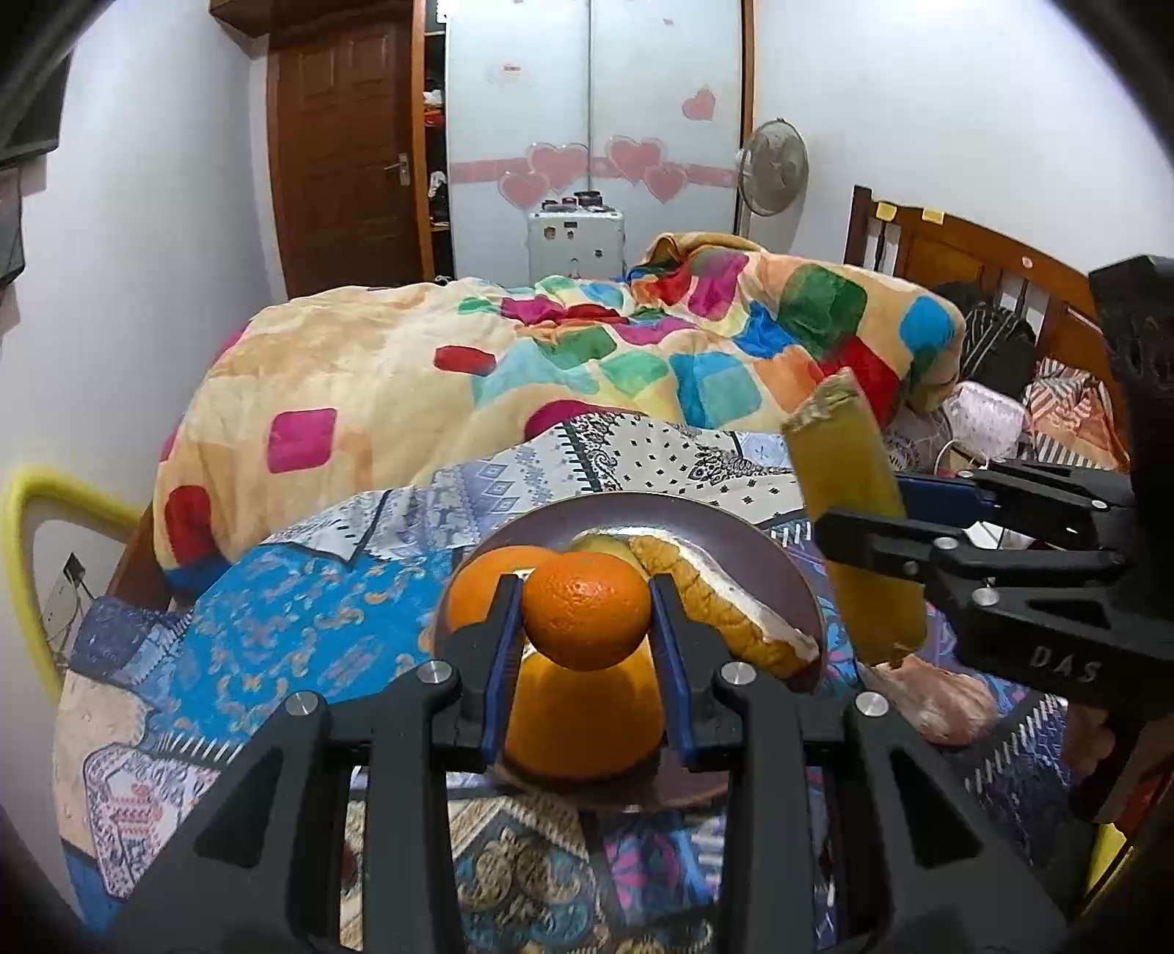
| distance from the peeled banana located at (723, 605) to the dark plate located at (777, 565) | 7.3 cm |
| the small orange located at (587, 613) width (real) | 3.1 cm |
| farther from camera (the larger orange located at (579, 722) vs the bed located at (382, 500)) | The bed |
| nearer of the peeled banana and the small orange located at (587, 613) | The small orange |
